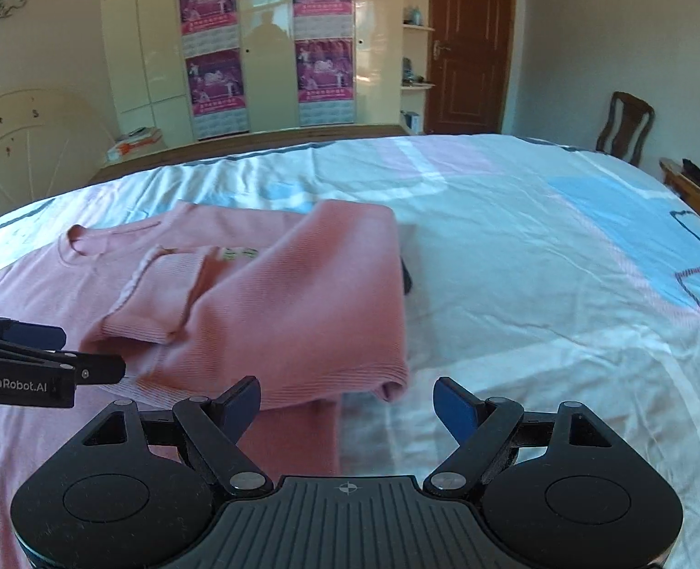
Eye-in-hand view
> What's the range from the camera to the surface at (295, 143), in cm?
Close to 162.7 cm.
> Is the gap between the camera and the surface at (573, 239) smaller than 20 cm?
Nope
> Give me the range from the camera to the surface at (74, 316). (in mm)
The camera is 228 mm from the surface at (74, 316).
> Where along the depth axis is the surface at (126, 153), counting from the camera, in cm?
Roughly 184.7 cm from the viewpoint.
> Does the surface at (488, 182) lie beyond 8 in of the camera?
Yep
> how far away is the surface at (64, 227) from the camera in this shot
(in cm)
That's 38.3 cm.
